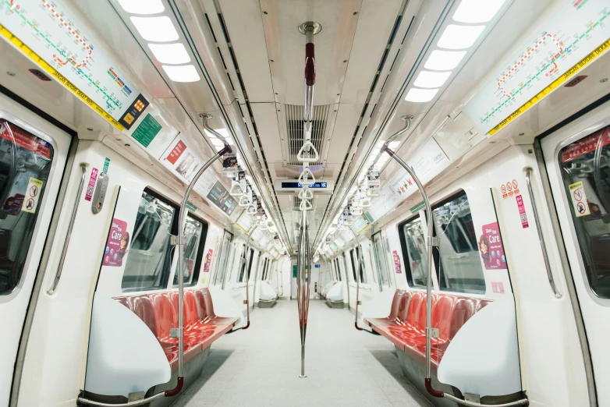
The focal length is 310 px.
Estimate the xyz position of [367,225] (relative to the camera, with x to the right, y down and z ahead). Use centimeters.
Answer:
(149, 53, 728)

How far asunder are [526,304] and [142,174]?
12.4 ft

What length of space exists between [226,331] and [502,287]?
12.7 feet

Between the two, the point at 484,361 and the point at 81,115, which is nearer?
the point at 81,115

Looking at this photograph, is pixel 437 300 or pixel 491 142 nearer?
pixel 491 142

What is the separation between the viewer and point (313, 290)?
2130cm

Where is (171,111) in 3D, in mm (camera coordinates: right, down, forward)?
(-1282, -878, 2945)

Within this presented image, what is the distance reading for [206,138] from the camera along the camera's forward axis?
11.9 ft

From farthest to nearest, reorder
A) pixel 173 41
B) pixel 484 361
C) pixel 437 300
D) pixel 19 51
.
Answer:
pixel 437 300 > pixel 484 361 > pixel 173 41 > pixel 19 51

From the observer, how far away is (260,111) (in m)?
3.09

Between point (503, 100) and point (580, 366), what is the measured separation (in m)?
1.92

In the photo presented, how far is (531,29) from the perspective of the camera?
72.0 inches

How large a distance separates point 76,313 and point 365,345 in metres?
4.95

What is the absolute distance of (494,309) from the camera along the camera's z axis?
2.70m

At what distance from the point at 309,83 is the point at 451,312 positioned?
334cm

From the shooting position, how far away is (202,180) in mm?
4344

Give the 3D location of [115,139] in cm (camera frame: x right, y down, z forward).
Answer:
(-159, -53, 259)

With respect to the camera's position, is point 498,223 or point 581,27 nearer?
point 581,27

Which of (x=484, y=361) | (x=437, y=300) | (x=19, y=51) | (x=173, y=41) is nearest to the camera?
(x=19, y=51)

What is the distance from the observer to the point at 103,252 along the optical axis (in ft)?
8.70

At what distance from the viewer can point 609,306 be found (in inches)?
78.5

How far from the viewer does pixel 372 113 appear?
309 centimetres

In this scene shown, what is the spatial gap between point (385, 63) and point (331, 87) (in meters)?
0.51
